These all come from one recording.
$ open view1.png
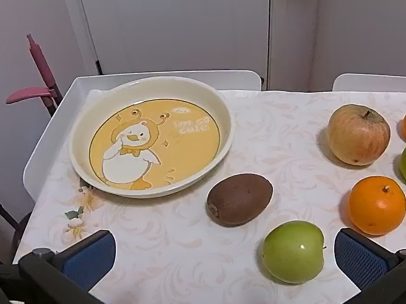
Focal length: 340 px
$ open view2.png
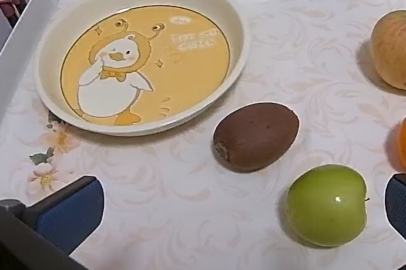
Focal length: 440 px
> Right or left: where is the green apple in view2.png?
right
